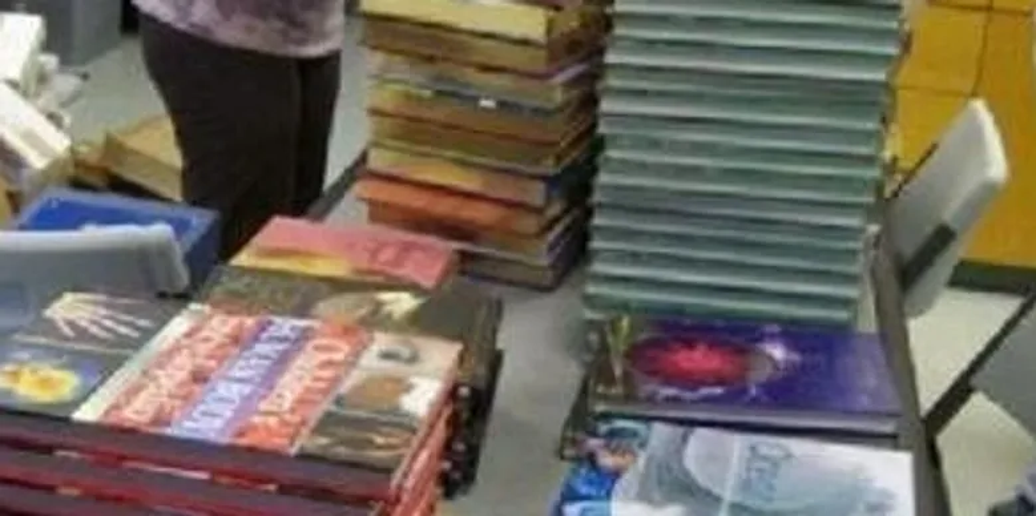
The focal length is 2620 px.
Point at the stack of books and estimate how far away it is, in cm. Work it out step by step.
Pixel: (734, 424)
Edges: (567, 422), (897, 424)
Size in pixels = √((897 - 567)² + (424 - 422)²) = 330 px
True size ≈ 29.1 cm
Distance from the camera = focal length · true size / size in pixels = 2620 · 29.1 / 330 = 231.0 cm
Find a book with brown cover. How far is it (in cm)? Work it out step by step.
Pixel: (484, 45)
Edges: (362, 37), (596, 53)
Size in pixels = √((596 - 362)² + (53 - 37)²) = 235 px
True size ≈ 24.1 cm
Distance from the camera = focal length · true size / size in pixels = 2620 · 24.1 / 235 = 268.7 cm
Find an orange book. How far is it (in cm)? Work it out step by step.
Pixel: (349, 252)
Edges: (245, 246), (455, 262)
Size in pixels = √((455 - 245)² + (262 - 246)²) = 211 px
True size ≈ 20.2 cm
Distance from the camera = focal length · true size / size in pixels = 2620 · 20.2 / 211 = 250.8 cm
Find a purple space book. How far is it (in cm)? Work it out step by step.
Pixel: (745, 377)
Edges: (599, 366), (894, 390)
Size in pixels = √((894 - 599)² + (390 - 366)²) = 296 px
True size ≈ 27.1 cm
Distance from the camera = focal length · true size / size in pixels = 2620 · 27.1 / 296 = 239.9 cm
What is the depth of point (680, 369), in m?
2.411
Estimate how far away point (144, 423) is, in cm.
192.5
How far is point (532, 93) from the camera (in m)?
2.675
